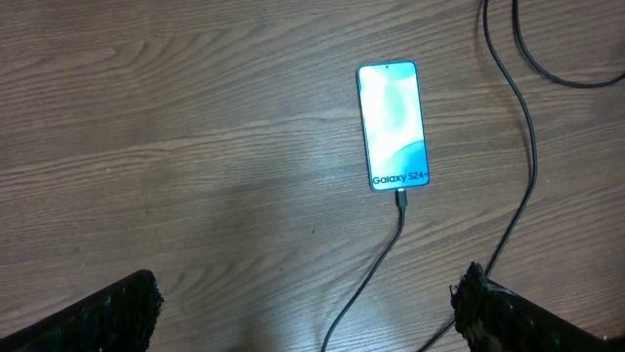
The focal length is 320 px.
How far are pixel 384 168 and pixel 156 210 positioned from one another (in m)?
0.285

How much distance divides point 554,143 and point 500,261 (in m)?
0.174

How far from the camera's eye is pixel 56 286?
37.8 centimetres

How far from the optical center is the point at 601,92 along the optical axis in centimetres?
42.5

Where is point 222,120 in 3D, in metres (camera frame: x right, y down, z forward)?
(-0.112, -0.069, 0.391)

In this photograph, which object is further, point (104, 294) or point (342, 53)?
point (342, 53)

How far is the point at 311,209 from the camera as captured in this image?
398 millimetres

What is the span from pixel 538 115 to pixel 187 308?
20.34 inches

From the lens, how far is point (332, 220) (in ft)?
1.313

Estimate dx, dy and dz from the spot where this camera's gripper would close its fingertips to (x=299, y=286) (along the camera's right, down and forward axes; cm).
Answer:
(-1.6, 10.4, 30.2)

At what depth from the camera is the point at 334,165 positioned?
0.400 meters

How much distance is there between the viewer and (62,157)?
1.241 feet

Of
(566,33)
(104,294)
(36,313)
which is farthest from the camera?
(566,33)

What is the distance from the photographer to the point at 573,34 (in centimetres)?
42.2

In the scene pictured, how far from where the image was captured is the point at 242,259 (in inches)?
15.46

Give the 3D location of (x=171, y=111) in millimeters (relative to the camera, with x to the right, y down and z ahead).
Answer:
(-173, -79, 387)

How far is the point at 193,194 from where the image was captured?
0.389 metres

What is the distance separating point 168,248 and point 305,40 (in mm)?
308

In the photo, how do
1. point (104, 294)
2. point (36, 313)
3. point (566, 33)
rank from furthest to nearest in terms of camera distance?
point (566, 33) > point (36, 313) > point (104, 294)

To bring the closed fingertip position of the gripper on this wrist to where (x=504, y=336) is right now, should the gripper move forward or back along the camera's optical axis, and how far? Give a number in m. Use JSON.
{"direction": "back", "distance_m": 0.017}

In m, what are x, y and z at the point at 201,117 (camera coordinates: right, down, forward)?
(-0.137, -0.072, 0.389)

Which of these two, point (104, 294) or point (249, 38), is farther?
point (249, 38)

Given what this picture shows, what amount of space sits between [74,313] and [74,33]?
44.0cm

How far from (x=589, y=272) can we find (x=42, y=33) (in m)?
0.761

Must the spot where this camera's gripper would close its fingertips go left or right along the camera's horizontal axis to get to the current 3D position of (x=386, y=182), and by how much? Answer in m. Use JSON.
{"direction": "right", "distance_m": 0.092}

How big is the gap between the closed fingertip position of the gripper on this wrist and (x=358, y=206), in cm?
31.3
